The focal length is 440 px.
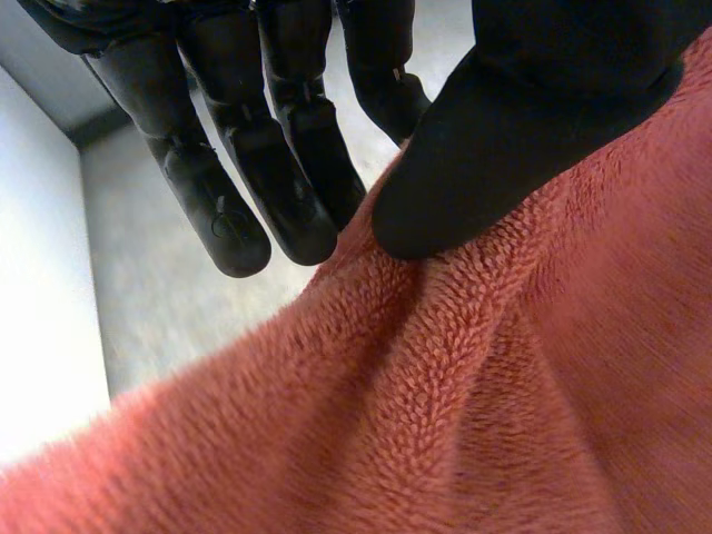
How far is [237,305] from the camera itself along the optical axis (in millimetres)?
744

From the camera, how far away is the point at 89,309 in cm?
83.1

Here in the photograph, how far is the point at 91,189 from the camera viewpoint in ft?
3.583

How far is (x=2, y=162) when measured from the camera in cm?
81.1

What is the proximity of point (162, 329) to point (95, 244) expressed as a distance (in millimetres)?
346

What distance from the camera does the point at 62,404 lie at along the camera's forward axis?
65.1 centimetres

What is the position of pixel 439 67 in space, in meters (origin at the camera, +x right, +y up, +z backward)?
(0.203, 0.498, -1.062)

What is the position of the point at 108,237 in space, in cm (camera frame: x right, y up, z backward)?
(-54.6, 7.3, -95.4)

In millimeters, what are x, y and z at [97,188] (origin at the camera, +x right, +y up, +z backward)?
(-652, 206, -1088)

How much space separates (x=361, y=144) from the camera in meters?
0.929

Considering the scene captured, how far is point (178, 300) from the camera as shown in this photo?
30.96 inches

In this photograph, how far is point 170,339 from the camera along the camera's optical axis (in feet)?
2.412

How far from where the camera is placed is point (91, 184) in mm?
1107
